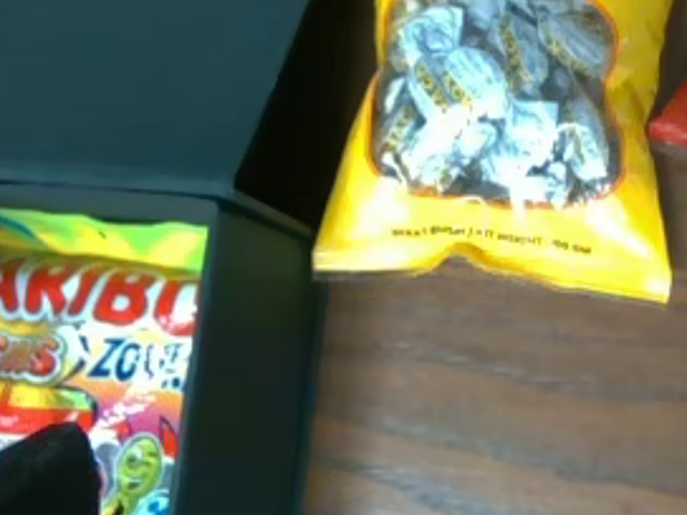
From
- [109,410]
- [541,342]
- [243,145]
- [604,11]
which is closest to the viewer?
[243,145]

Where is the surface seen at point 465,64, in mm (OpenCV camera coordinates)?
(37, -58, 241)

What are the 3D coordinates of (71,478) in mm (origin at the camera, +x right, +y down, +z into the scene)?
(-30, 25, 102)

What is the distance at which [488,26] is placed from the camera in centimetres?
24.1

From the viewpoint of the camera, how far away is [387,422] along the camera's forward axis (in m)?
0.272

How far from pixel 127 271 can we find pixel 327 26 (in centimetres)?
10.2

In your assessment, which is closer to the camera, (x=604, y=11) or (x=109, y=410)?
(x=604, y=11)

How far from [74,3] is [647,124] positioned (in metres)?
0.181

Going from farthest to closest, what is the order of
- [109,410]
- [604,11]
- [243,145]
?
[109,410] → [604,11] → [243,145]

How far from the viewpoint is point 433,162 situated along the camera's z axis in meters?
0.248

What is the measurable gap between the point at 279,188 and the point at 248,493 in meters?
0.087

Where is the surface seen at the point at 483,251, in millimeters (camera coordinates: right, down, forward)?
(43, -2, 248)

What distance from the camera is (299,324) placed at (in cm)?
26.3

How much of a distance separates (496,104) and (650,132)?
0.049m

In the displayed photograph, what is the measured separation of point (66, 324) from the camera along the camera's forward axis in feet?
0.935

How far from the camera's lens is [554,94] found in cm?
23.4

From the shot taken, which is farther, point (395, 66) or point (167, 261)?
point (167, 261)

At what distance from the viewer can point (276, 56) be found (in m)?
0.230

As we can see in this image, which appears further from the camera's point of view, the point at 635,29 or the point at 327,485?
the point at 327,485

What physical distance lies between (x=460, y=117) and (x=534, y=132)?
23 millimetres

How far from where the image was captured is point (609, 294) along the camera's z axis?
25.4cm

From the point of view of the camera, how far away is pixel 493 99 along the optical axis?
23.8 centimetres

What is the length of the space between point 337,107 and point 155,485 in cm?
13.2
